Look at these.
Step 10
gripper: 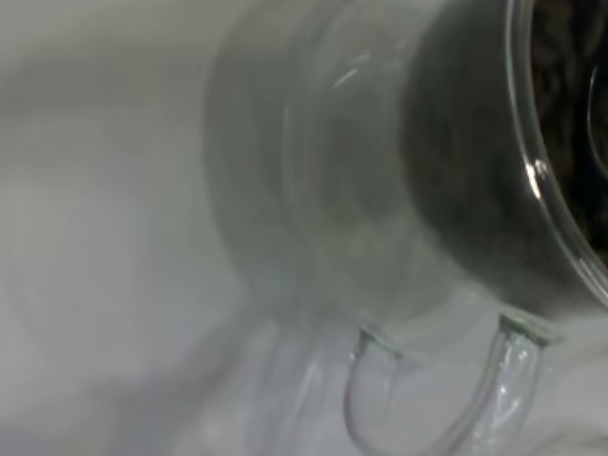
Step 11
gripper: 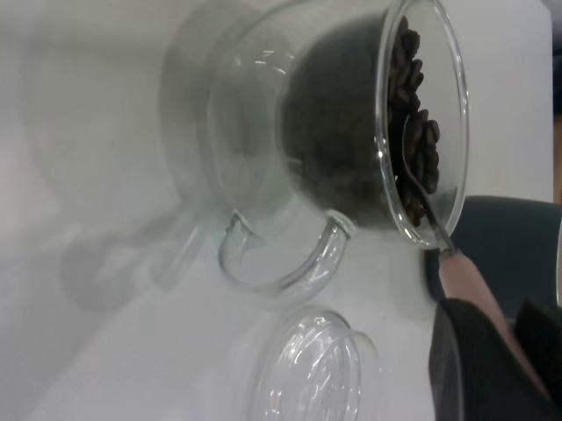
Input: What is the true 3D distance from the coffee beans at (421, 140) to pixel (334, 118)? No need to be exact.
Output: 50 mm
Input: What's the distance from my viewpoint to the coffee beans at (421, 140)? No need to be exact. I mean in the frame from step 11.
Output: 203 mm
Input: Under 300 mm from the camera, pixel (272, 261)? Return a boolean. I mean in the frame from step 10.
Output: True
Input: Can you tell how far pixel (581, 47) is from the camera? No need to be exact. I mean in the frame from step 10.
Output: 189 mm
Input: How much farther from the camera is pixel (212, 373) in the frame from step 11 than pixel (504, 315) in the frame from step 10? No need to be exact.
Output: 35 mm
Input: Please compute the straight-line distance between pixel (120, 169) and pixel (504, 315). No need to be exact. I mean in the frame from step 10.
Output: 84 mm
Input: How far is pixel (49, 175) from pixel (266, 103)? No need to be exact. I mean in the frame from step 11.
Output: 100 mm
